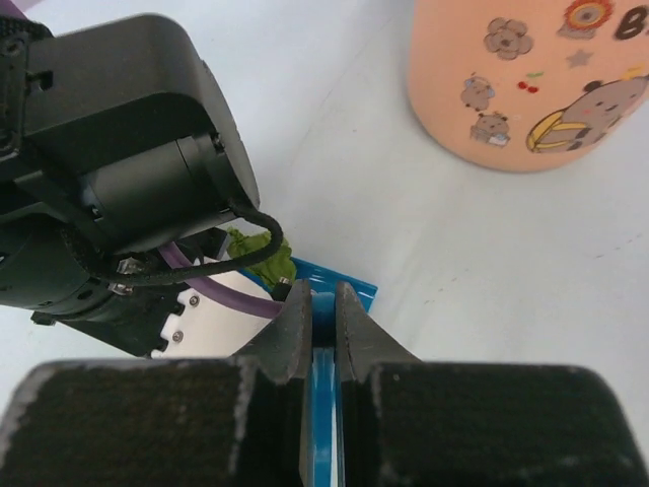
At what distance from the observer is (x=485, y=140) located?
33.7cm

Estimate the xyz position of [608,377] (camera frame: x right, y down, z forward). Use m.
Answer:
(0.205, 0.096, 0.287)

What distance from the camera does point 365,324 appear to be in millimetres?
101

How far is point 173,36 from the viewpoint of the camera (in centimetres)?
11.1

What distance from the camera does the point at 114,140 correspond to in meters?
0.107

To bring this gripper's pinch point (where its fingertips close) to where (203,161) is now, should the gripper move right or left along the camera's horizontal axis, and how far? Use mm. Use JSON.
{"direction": "left", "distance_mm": 36}

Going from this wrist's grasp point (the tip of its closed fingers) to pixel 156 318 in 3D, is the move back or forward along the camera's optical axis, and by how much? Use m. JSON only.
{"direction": "forward", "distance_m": 0.056}

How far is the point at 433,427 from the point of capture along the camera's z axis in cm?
3.2

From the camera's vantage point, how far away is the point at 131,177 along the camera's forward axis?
116 millimetres

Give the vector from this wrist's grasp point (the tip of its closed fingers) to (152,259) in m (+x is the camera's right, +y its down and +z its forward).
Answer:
(-0.075, -0.011, 0.022)

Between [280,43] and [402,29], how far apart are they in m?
0.149

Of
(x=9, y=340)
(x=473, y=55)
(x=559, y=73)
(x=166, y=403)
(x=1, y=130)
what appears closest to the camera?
(x=166, y=403)

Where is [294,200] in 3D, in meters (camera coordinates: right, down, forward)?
(-0.032, -0.042, 0.366)

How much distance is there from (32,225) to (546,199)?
37.7 centimetres

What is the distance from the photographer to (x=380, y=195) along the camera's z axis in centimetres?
36.6

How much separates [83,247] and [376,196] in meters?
0.273

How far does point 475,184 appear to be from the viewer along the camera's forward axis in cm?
36.9

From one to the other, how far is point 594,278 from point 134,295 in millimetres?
340

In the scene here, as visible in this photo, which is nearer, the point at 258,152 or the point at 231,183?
the point at 231,183

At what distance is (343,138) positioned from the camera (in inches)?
15.73

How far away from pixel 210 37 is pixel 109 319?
0.412 m

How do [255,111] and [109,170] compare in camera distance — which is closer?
[109,170]

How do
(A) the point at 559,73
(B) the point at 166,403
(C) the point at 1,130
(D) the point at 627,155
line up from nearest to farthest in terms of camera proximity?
(B) the point at 166,403
(C) the point at 1,130
(A) the point at 559,73
(D) the point at 627,155

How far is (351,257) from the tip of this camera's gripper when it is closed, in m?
0.190

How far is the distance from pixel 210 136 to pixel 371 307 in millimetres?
227

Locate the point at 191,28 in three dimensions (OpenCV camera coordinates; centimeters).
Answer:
(-17.1, -27.0, 48.8)

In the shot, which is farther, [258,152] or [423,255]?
[258,152]
